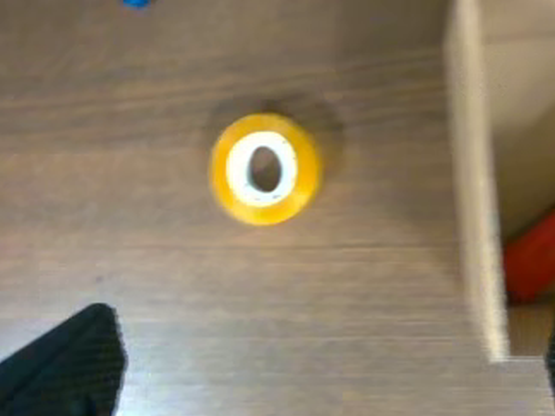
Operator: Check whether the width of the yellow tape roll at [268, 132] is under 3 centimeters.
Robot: No.
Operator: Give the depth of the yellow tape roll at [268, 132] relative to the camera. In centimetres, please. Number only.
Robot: 28.7
